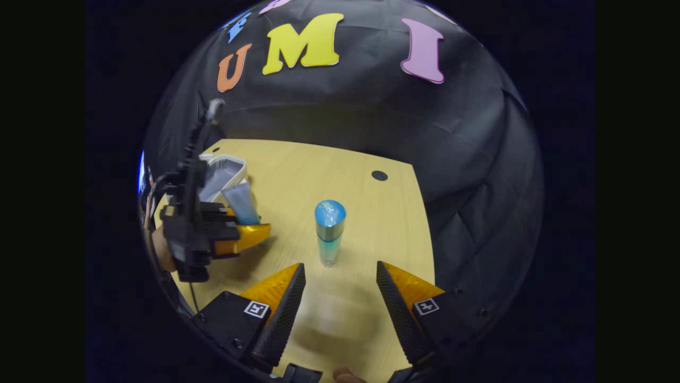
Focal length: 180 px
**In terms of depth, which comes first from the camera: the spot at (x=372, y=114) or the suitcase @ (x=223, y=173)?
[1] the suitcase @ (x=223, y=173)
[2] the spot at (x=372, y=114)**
[1] the suitcase @ (x=223, y=173)

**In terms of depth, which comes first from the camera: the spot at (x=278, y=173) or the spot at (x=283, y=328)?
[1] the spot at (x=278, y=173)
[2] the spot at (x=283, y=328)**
[2] the spot at (x=283, y=328)

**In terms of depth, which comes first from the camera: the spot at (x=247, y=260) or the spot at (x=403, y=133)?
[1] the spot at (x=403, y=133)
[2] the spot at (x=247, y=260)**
[2] the spot at (x=247, y=260)

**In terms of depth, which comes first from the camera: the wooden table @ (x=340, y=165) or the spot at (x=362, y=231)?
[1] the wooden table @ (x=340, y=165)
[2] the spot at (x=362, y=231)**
[2] the spot at (x=362, y=231)

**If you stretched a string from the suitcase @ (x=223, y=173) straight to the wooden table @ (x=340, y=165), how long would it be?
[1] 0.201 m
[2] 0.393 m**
[2] 0.393 m

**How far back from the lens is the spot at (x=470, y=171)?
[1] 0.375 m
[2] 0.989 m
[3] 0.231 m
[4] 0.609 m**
[4] 0.609 m

